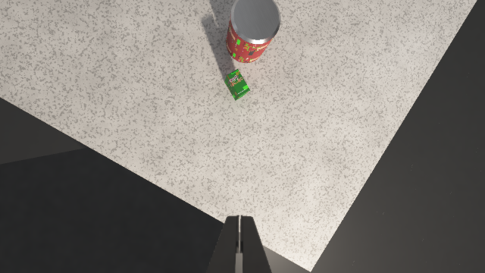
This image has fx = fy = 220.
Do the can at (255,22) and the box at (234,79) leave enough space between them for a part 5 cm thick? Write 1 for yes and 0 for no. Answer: 0
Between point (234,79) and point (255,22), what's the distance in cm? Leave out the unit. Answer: 9
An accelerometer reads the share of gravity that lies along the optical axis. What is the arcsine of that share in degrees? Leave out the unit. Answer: 81
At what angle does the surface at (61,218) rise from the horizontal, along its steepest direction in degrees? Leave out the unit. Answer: 90
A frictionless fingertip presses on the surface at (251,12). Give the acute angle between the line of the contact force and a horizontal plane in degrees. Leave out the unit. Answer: 90
